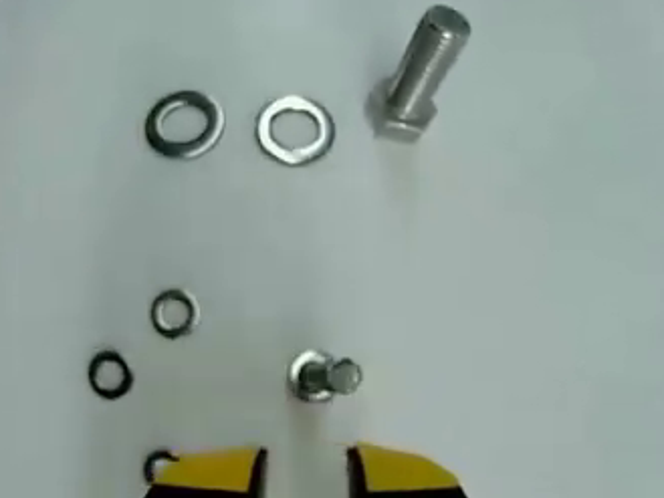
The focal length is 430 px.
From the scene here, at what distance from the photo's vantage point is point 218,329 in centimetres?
15.5

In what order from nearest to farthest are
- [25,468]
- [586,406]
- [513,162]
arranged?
[25,468] → [586,406] → [513,162]

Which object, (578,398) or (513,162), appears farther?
(513,162)

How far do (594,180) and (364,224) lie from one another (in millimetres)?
149

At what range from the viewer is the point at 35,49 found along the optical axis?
0.178 meters

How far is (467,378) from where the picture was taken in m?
0.167

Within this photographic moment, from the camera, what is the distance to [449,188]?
0.630 feet

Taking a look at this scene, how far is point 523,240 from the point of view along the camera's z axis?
19.2 centimetres

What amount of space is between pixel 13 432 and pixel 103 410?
4.5cm

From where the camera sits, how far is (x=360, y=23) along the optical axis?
0.215 m

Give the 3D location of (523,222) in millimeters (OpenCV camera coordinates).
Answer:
(94, -13, 195)

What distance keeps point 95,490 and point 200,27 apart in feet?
0.736

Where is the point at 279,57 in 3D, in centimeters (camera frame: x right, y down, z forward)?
(-2.5, -9.6, 19.8)

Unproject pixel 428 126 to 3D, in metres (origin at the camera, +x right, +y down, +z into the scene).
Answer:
(0.048, -0.060, 0.201)

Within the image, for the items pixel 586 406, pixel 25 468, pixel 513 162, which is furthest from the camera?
pixel 513 162

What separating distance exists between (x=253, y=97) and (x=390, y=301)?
110 mm

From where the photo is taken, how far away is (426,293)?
0.175 m

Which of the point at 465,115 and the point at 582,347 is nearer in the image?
the point at 582,347

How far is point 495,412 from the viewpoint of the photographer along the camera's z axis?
16.5cm

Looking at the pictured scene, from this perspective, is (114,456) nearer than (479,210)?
Yes

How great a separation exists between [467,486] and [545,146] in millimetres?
178

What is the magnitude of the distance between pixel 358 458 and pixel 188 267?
10.1 cm

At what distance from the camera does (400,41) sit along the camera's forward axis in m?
0.216
